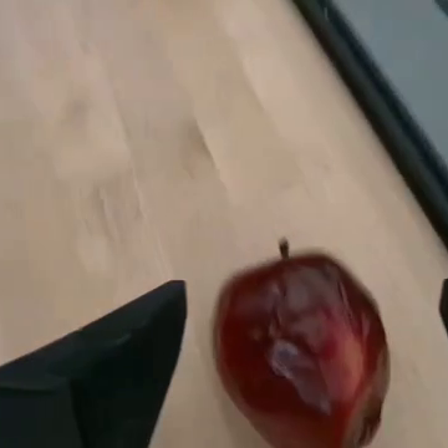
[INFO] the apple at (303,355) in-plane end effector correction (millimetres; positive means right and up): 0, -39
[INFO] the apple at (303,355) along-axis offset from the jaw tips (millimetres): 24
